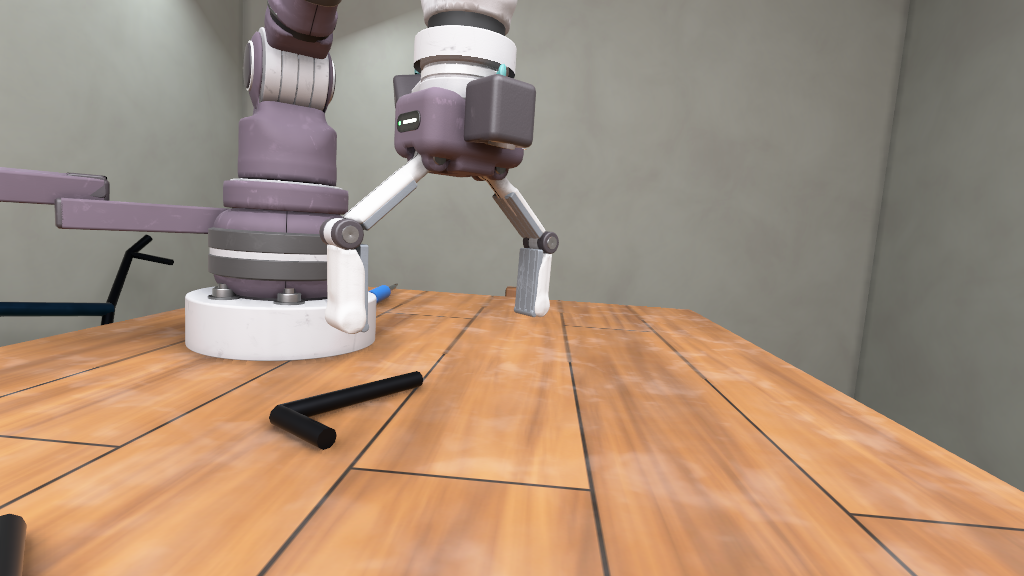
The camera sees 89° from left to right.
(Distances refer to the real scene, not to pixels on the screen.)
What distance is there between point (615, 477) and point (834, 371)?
9.653 ft

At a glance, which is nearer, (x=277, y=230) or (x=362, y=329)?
(x=362, y=329)

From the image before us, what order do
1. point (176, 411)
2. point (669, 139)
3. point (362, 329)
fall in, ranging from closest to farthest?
point (362, 329), point (176, 411), point (669, 139)

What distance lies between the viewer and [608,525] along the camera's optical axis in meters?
0.222

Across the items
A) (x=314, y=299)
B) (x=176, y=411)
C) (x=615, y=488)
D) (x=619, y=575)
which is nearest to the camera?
(x=619, y=575)

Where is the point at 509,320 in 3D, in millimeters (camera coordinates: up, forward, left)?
(-44, 701, 3)

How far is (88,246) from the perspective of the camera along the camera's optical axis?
188.6 cm

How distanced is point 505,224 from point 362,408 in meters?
2.425

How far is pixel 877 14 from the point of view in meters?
2.502

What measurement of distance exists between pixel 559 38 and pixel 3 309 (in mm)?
2394

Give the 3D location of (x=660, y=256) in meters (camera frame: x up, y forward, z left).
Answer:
(0.163, 2.695, -0.769)

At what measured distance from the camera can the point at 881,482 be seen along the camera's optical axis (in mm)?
280

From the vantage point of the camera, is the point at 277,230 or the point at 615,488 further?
the point at 277,230

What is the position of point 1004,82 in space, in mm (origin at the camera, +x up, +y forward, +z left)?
(761, 1929, -1825)

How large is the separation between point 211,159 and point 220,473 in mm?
2739

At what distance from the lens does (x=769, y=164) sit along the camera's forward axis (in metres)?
2.610

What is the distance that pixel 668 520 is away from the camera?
229mm

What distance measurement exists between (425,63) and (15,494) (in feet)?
0.821

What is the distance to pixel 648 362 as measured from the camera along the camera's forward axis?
1.690 ft

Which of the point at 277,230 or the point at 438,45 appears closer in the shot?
the point at 438,45

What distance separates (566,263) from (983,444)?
1.804 meters

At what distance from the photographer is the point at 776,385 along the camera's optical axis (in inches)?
18.13

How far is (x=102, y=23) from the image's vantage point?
1880 mm
